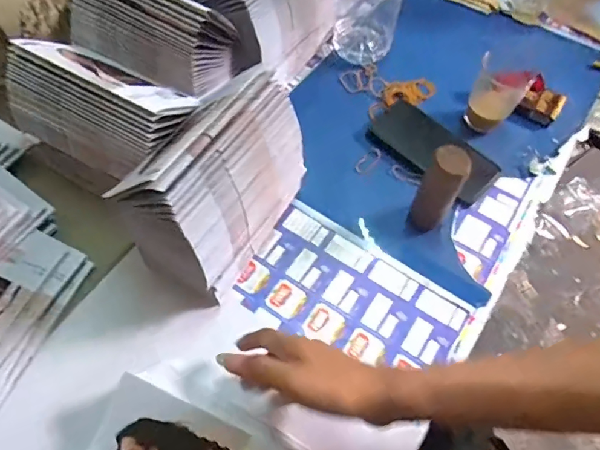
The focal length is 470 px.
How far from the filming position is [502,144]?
621 mm

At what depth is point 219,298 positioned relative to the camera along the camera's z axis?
496mm

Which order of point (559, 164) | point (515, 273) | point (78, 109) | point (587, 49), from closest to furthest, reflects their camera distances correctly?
point (78, 109) < point (559, 164) < point (587, 49) < point (515, 273)

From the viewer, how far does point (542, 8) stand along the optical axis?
2.530ft

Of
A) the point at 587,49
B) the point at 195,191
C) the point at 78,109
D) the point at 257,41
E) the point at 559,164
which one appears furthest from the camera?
the point at 587,49

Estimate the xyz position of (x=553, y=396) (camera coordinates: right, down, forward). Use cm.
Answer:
(17.2, 11.6, 31.7)

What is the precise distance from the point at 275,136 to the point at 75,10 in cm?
30.4

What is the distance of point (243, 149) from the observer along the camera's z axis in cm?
42.8

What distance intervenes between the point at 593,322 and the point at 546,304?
0.430 ft

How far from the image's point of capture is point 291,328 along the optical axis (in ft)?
1.608

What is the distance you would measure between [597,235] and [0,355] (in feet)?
5.265

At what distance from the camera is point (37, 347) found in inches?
17.98

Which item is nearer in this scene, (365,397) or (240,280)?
(365,397)

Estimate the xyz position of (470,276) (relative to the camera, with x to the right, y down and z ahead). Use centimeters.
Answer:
(19.3, 5.8, 52.9)

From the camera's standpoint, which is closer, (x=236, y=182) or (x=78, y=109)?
(x=236, y=182)

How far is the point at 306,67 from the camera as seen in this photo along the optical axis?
0.682m

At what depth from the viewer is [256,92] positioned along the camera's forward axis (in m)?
0.435

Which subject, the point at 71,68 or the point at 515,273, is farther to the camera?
the point at 515,273

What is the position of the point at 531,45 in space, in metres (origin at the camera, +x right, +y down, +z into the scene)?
(0.359, -0.279, 0.724)

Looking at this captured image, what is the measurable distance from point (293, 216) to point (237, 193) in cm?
13.9

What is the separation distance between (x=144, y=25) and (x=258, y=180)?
0.227 meters

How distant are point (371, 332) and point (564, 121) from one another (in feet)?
1.331

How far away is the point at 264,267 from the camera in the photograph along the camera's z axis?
0.519m
